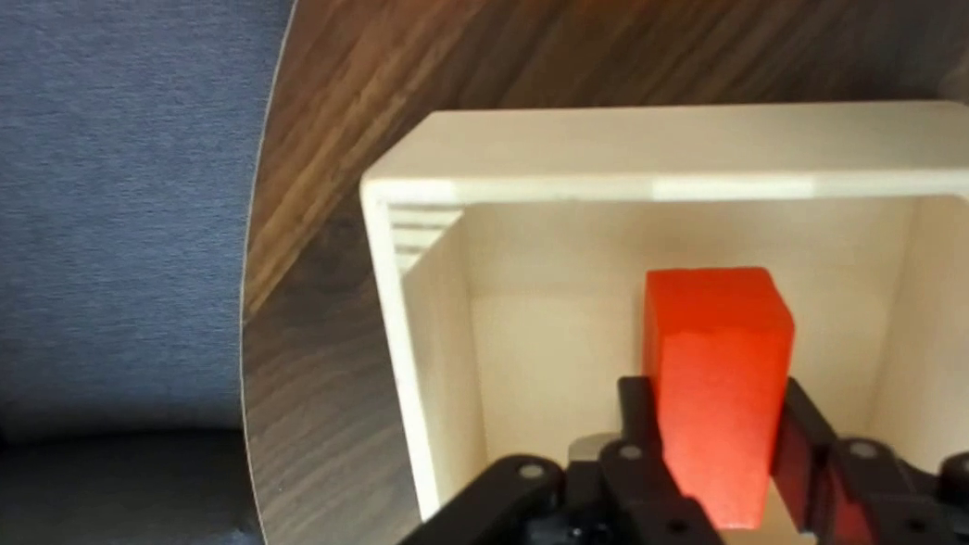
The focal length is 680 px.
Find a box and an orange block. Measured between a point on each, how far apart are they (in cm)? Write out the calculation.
Box: pixel (732, 146), depth ≈ 13.5 cm
Orange block: pixel (723, 347), depth ≈ 14.4 cm
Gap in the image plane ≈ 4.0 cm
Depth gap = 14.4 − 13.5 = 0.9 cm
Distance = √(gap in the image plane² + depth gap²) = √(4.0² + 0.9²) = 4.1 cm
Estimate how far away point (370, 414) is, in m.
0.217
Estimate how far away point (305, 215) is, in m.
0.185
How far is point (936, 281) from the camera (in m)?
0.170
